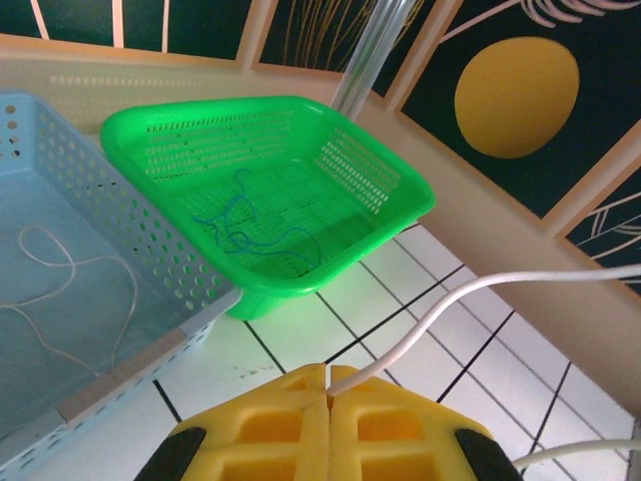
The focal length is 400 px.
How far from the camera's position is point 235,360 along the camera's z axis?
0.353 metres

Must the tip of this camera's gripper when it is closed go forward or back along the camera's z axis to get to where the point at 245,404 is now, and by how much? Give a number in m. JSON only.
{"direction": "back", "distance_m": 0.021}

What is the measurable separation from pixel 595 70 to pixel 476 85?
16.0cm

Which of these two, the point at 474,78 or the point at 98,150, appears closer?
the point at 98,150

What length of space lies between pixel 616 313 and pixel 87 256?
68.7 cm

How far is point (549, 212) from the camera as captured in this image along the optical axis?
60.5cm

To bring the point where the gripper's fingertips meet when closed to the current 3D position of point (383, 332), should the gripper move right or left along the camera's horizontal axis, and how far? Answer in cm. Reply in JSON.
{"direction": "right", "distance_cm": 7.3}

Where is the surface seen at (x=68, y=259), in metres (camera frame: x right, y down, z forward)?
(-0.223, 0.015, 0.351)

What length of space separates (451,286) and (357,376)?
0.534 meters

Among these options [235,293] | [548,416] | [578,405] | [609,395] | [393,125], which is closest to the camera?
[235,293]

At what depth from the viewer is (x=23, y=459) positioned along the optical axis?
0.706 ft

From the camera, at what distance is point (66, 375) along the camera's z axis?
285 millimetres

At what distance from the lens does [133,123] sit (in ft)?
1.257

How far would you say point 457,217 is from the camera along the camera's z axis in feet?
2.300

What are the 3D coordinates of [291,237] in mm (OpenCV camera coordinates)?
(-34, -6, 502)

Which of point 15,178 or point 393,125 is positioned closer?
point 15,178

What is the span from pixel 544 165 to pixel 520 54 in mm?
169

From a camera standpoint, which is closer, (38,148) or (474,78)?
(38,148)

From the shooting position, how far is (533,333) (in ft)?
1.900

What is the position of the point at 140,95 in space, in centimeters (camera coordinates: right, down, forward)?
(-22.6, -18.7, 50.0)

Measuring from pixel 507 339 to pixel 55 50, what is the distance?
2.103 feet

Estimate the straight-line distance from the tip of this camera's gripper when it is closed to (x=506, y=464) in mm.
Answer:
46

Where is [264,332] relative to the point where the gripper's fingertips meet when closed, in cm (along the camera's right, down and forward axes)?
(-5.4, 5.3, 29.4)

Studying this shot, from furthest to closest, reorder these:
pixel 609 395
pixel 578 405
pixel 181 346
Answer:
pixel 609 395 > pixel 578 405 > pixel 181 346

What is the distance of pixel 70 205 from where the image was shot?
39.1 centimetres

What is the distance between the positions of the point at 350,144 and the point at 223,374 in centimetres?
39.7

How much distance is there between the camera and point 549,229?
2.000 ft
